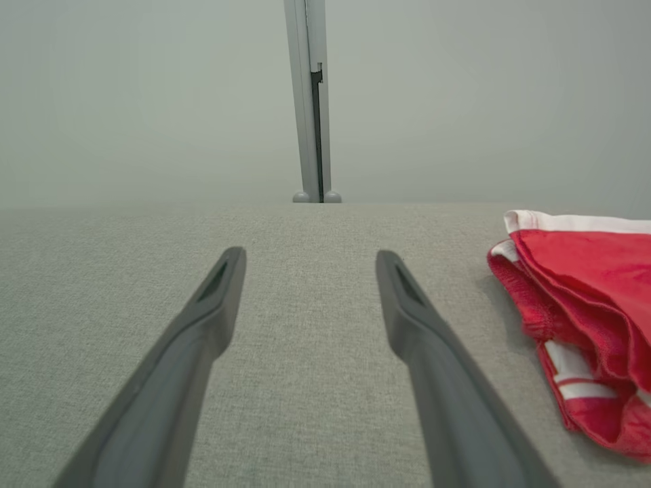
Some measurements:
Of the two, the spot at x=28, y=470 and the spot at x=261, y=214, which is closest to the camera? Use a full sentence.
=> In the comparison between the spot at x=28, y=470 and the spot at x=261, y=214, the closer to the camera is the spot at x=28, y=470.
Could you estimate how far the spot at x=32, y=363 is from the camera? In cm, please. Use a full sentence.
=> In camera coordinates, the spot at x=32, y=363 has a depth of 23.7 cm.
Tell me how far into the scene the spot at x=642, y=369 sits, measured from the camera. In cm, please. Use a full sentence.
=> Along the camera's viewing axis, the spot at x=642, y=369 is 15.1 cm out.
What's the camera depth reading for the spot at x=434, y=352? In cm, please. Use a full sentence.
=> The depth of the spot at x=434, y=352 is 7.2 cm.
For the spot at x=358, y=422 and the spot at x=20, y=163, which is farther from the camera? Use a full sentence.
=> In terms of distance to the camera, between the spot at x=358, y=422 and the spot at x=20, y=163 the larger belongs to the spot at x=20, y=163.
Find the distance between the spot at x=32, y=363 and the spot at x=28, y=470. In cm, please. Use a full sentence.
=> The Euclidean distance from the spot at x=32, y=363 to the spot at x=28, y=470 measures 8.5 cm.
